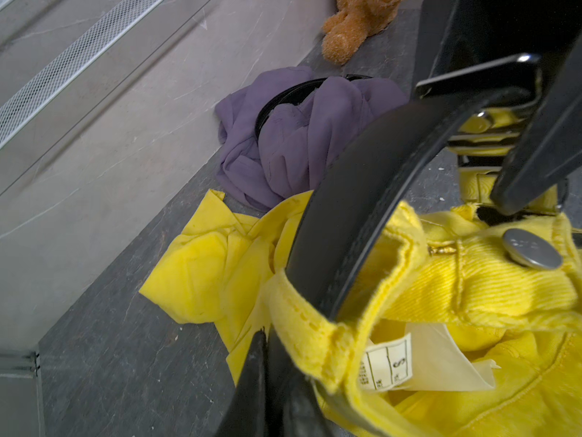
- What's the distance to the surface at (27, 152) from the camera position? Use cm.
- 37.4 centimetres
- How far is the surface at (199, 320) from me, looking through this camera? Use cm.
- 36.2 centimetres
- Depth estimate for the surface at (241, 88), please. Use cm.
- 56.5 centimetres
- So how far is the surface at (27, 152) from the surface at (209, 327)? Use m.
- 0.409 metres
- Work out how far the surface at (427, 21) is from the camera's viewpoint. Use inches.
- 4.6 inches
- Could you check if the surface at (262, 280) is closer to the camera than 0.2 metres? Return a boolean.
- false
